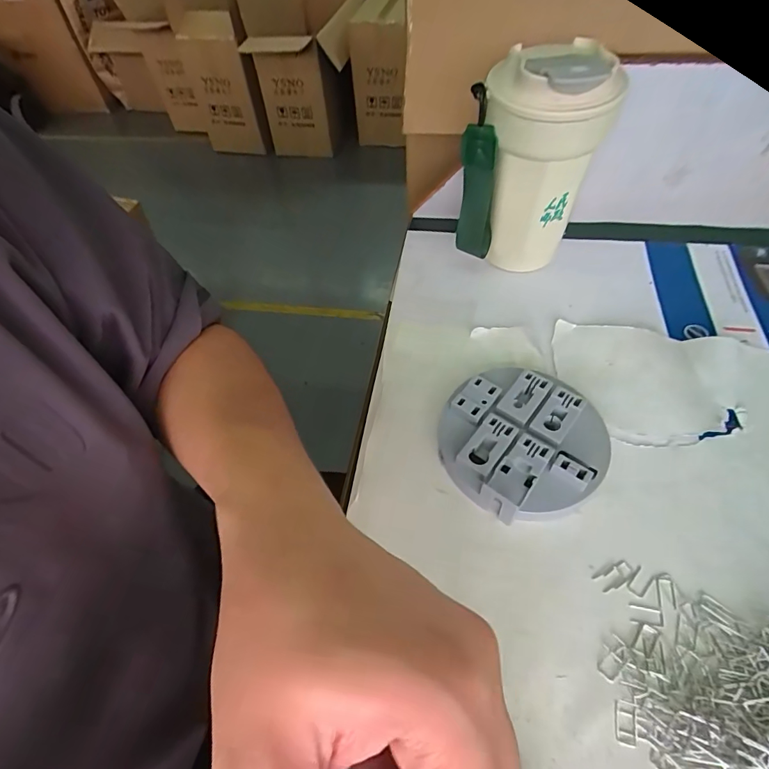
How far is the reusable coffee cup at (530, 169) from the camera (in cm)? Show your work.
Edges: (579, 38), (479, 258)
Physical size ≈ 18.7 cm
Apparent size = √((579 − 479)² + (258 − 38)²) = 242 px
Focal length ≈ 440 px
Depth = focal length × physical size ÷ apparent size = 440 × 18.7 ÷ 242 = 34.0 cm
